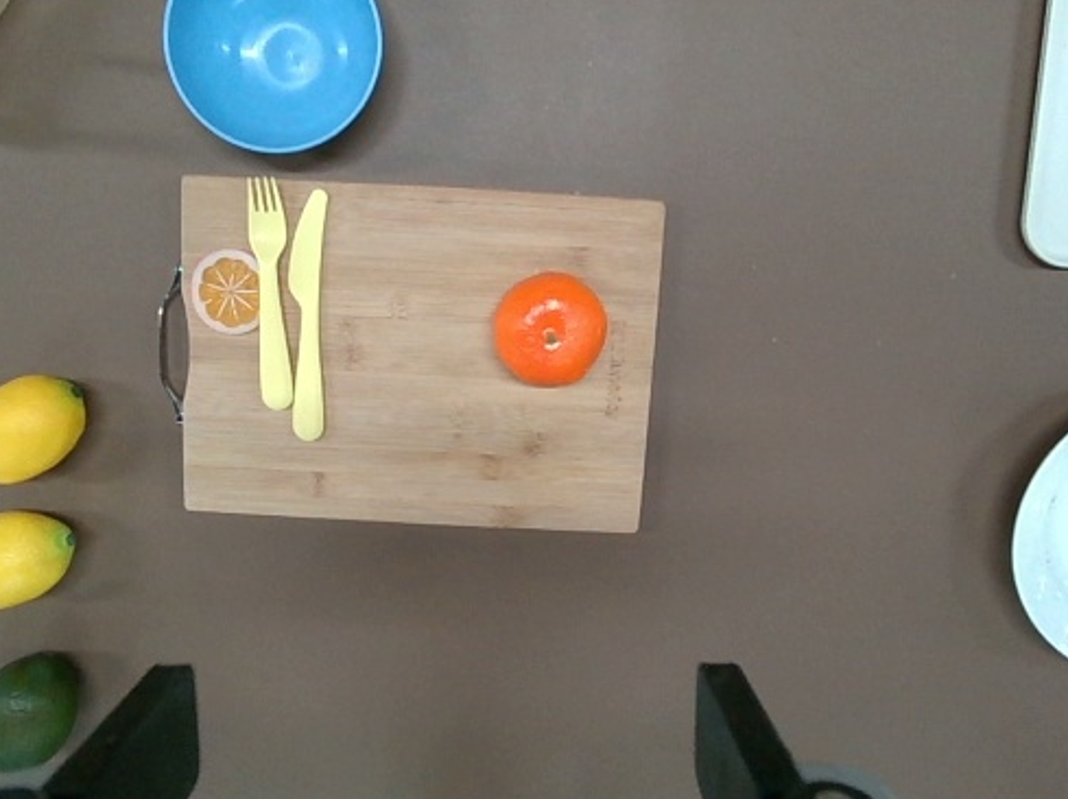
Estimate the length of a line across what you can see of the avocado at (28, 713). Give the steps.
Real size: about 7.6 cm
Opposite edges: (28, 656), (28, 769)
Size in the image = 769 - 656 = 113 px
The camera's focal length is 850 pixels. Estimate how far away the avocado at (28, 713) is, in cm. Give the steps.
Distance from the camera = focal length * real size / size in the image = 850 * 7.6 / 113 = 57.2 cm
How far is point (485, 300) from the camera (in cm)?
58.5
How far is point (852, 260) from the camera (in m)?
0.598
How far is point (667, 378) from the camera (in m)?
0.610
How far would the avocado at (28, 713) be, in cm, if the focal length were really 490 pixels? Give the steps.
Distance from the camera = focal length * real size / size in the image = 490 * 7.6 / 113 = 33.0 cm
